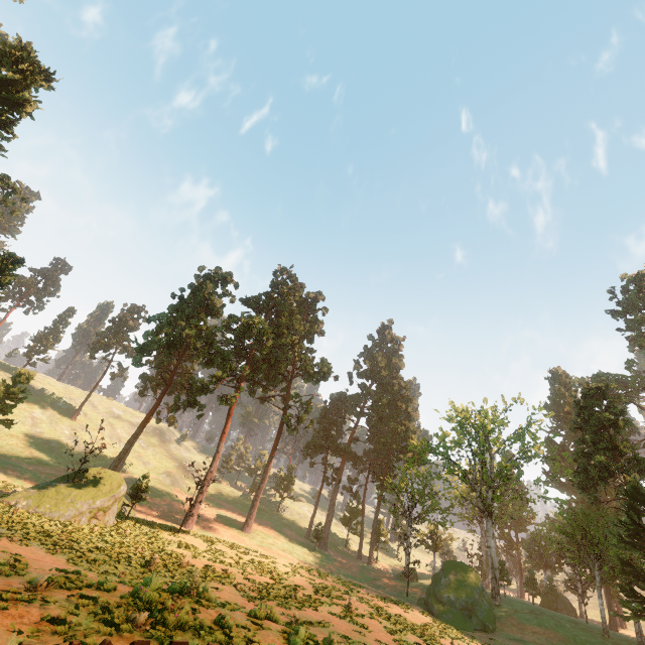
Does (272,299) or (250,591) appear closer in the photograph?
(250,591)

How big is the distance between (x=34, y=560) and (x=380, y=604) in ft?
81.9

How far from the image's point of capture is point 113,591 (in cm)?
823

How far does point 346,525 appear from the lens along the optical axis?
189 ft

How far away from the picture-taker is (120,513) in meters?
29.7

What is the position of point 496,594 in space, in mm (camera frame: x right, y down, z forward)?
(18429, 28792, 34188)

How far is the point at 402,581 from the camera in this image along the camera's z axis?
41750mm

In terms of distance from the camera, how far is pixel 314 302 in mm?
55312

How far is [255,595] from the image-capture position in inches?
721

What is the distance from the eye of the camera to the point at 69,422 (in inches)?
2185

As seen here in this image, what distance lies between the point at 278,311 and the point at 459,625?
133ft

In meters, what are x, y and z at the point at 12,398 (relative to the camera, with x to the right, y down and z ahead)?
(-34.41, 8.45, 35.81)

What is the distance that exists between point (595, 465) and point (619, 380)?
30.1m

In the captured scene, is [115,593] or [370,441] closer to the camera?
[115,593]

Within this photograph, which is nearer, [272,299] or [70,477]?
[70,477]

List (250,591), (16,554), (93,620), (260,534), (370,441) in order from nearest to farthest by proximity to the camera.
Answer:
(93,620) → (16,554) → (250,591) → (260,534) → (370,441)

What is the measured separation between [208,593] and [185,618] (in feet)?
9.95

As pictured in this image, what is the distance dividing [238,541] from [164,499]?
1487cm

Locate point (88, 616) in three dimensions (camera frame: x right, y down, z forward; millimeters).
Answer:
(-4723, 5921, 6500)

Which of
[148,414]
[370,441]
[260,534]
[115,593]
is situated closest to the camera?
[115,593]

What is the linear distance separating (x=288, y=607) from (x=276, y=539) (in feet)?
92.9

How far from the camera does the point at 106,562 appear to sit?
15883 millimetres

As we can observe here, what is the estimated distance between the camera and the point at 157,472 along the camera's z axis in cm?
5578
